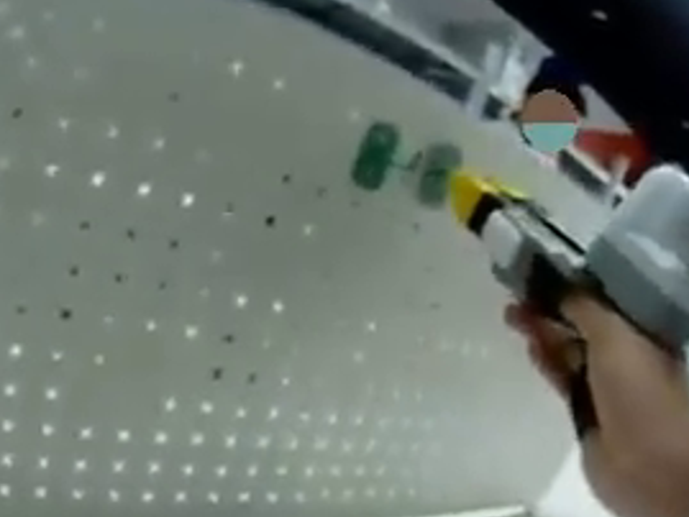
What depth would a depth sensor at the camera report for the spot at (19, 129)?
233 millimetres.
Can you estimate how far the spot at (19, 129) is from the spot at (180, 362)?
170 millimetres.
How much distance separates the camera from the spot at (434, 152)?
361 millimetres.
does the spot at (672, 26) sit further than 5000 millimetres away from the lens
No.
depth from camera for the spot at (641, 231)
217 millimetres.
